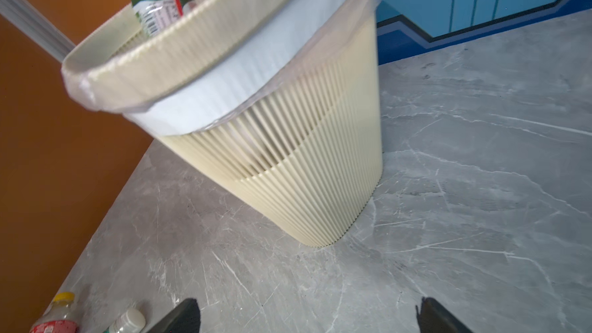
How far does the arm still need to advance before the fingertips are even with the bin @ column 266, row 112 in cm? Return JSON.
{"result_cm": 8.8}
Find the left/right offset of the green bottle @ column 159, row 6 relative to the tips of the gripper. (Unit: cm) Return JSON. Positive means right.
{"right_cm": -14.2}
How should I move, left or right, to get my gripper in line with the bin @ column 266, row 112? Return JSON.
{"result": "left"}
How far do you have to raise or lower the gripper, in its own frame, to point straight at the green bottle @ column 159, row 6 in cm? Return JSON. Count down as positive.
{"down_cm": -13.3}
